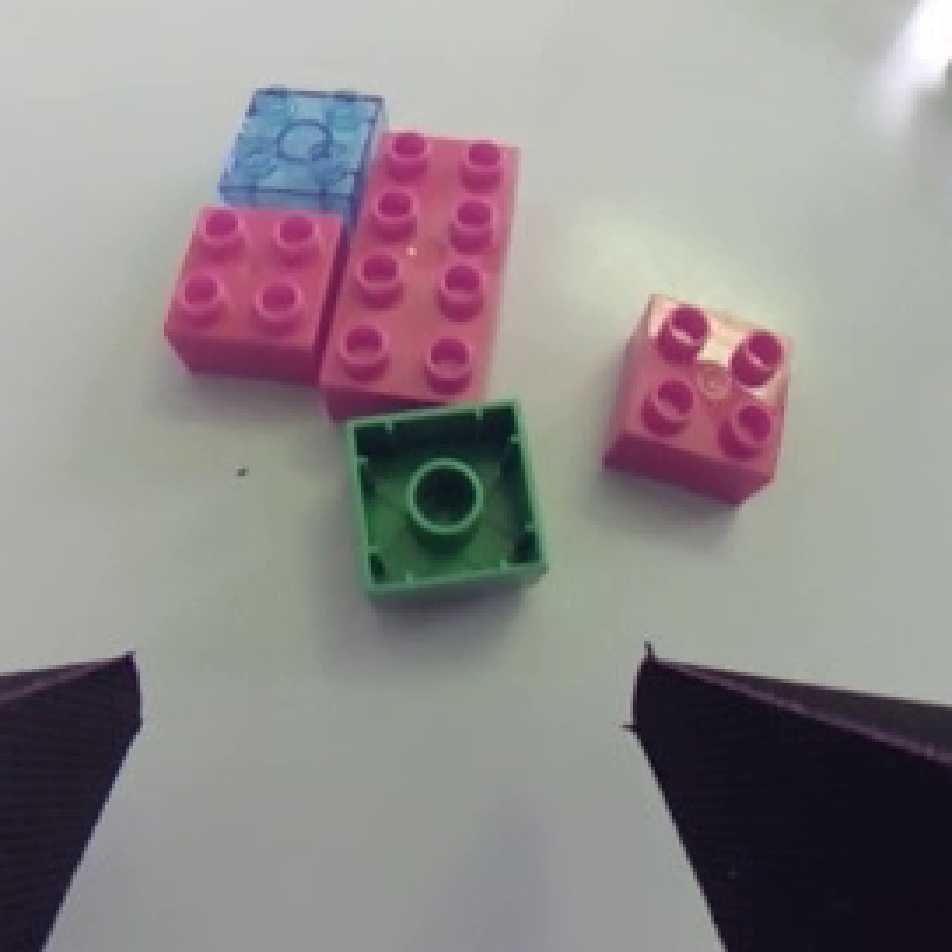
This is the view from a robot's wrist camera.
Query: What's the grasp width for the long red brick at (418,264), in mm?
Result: About 30 mm across.
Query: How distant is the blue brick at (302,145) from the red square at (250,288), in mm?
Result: About 39 mm.
